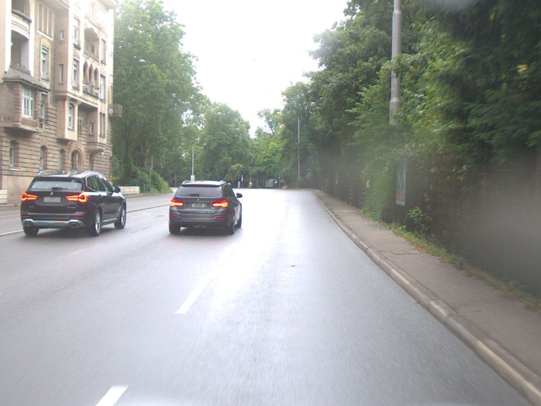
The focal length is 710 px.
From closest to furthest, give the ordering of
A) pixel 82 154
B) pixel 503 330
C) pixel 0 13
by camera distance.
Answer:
pixel 503 330
pixel 0 13
pixel 82 154

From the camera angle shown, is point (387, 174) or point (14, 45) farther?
point (14, 45)

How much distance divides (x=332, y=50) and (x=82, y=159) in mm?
31799

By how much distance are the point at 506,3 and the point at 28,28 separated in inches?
1944

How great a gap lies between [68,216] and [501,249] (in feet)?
36.3

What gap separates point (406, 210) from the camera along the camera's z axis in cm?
1908

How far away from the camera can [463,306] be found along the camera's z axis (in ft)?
26.0

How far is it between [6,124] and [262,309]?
43.7 metres

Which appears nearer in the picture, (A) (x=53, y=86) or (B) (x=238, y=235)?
(B) (x=238, y=235)

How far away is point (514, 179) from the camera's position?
31.6 feet

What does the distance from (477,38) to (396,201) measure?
12.3 metres

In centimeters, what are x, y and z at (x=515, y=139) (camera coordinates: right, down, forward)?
(310, -77, 885)

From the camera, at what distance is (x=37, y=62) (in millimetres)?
53953

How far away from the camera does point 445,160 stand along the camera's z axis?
14.0m

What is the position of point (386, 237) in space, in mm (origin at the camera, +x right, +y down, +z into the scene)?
(2815, 790, 17182)

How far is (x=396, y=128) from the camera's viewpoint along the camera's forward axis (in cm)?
2332

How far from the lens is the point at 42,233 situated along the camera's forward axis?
57.2 feet

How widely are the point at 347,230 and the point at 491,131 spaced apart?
12.6 meters

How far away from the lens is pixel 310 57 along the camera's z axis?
4181 centimetres

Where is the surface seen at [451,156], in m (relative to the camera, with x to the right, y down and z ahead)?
(3.48, -0.84, 13.44)

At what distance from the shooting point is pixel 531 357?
574 centimetres

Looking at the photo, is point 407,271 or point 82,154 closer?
point 407,271

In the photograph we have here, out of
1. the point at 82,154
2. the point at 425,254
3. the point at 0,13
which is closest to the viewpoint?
the point at 425,254
